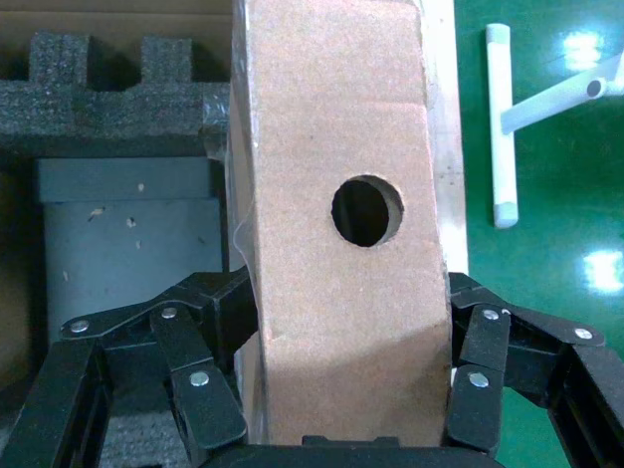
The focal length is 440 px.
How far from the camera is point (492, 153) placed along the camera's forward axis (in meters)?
1.208

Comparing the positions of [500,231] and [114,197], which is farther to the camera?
[500,231]

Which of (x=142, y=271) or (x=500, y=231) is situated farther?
(x=500, y=231)

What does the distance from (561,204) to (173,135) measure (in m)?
1.235

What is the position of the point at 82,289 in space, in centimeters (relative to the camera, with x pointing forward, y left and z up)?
(41.8, 22.5, -5.4)

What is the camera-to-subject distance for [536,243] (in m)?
1.251

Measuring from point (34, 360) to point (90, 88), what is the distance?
0.992 feet

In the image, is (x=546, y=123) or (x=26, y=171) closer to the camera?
(x=26, y=171)

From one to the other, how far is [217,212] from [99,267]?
0.127 m

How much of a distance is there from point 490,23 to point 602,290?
2.770 ft

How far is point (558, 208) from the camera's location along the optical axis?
1.262 meters

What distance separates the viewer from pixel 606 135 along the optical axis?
50.59 inches

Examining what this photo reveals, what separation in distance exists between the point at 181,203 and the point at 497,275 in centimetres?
104.0

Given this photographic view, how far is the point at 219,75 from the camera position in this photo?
1.380 ft

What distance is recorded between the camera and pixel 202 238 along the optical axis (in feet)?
1.445

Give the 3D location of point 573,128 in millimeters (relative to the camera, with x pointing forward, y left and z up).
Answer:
(1263, -757, 304)

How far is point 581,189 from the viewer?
4.182 ft

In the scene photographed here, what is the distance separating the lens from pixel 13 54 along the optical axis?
374 mm

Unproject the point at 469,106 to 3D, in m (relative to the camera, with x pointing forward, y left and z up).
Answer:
(1.200, -0.431, 0.351)

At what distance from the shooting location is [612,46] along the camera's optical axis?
1.281 metres

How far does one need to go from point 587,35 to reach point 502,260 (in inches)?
27.59
